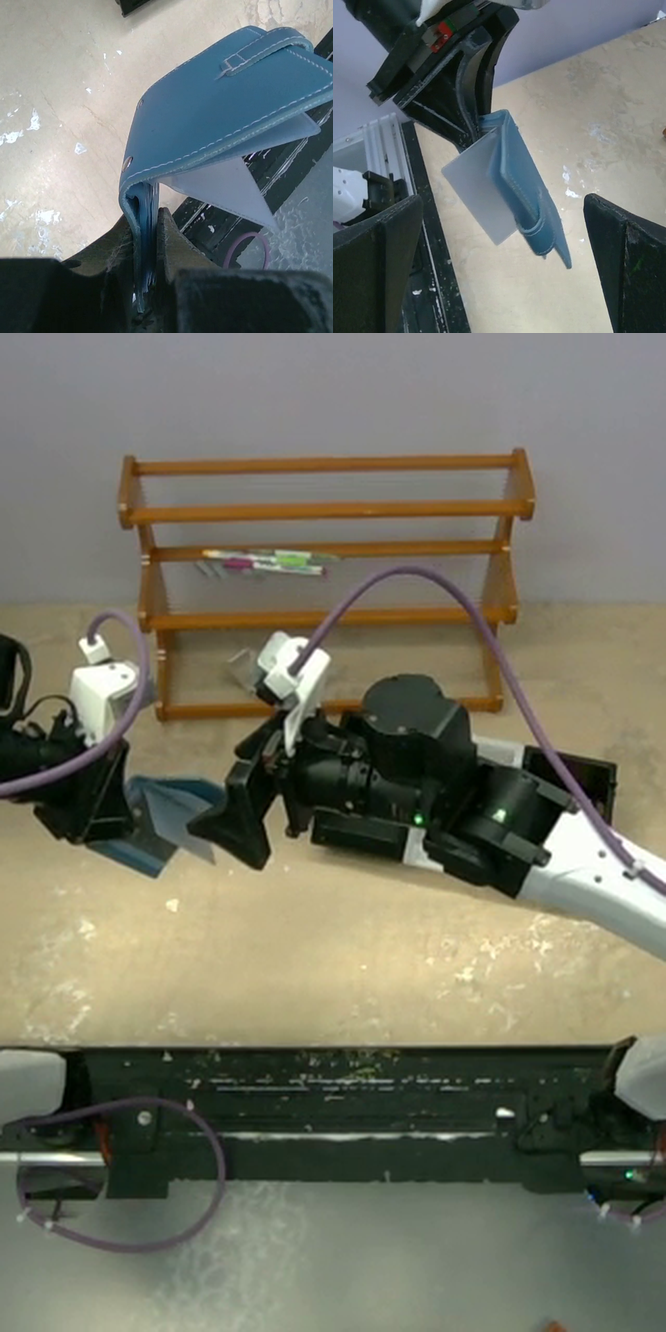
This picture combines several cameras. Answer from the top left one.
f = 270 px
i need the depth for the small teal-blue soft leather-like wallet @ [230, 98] 9.9cm
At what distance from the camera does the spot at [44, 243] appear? 39.5cm
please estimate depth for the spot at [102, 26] 38.2cm
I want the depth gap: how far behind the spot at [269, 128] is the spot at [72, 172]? 30.3cm
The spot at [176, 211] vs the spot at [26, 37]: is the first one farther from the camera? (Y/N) Y
